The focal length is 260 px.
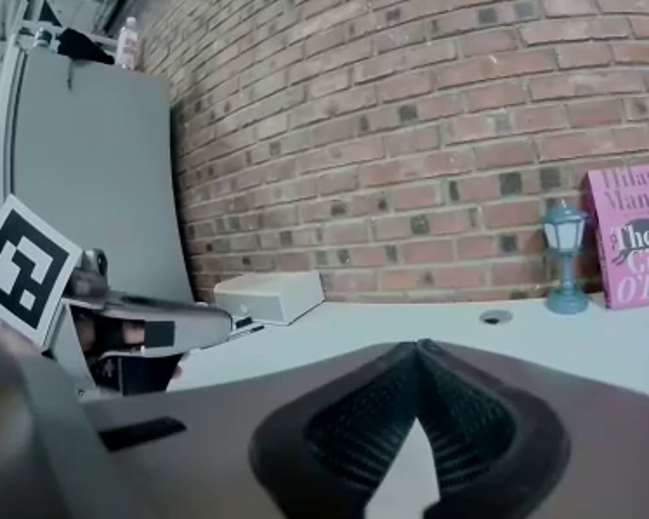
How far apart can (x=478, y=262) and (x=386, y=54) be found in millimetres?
488

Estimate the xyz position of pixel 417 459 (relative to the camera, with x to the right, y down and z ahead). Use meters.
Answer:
(0.070, 0.188, 0.209)

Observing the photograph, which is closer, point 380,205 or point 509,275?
point 509,275

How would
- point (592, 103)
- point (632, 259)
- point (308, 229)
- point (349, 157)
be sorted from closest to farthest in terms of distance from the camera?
point (632, 259) < point (592, 103) < point (349, 157) < point (308, 229)

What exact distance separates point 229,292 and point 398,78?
61.8cm

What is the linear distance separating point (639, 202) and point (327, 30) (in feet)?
2.51

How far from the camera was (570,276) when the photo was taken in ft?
1.01

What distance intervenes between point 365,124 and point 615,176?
50.7 centimetres

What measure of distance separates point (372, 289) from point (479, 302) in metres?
0.24

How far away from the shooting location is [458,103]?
39.3 cm

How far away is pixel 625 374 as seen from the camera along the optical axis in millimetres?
158

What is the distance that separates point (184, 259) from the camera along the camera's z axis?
1062mm

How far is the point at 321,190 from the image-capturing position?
61.6 centimetres

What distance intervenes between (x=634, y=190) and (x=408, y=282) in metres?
0.48

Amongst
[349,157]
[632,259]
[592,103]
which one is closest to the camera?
[632,259]

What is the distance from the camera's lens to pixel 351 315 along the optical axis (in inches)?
22.56

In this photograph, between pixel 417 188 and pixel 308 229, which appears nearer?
pixel 417 188

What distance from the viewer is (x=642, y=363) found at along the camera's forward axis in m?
0.15

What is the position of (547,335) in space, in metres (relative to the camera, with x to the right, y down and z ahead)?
(0.305, 0.126, 0.284)

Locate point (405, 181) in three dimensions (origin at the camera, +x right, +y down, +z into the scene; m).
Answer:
(0.158, -0.158, 0.497)

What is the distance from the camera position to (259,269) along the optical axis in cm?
80.9

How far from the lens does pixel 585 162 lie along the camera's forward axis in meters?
0.29

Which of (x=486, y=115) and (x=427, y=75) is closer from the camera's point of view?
(x=486, y=115)
